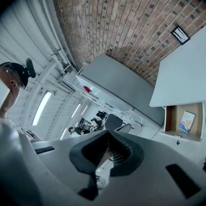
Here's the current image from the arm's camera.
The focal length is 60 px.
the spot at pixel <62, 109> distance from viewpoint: 306 centimeters
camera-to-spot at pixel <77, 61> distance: 154 centimeters
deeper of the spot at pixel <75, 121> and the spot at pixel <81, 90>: the spot at pixel <75, 121>
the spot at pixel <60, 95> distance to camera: 253 centimeters
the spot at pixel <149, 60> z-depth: 53 centimeters
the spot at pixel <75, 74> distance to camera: 212 centimeters
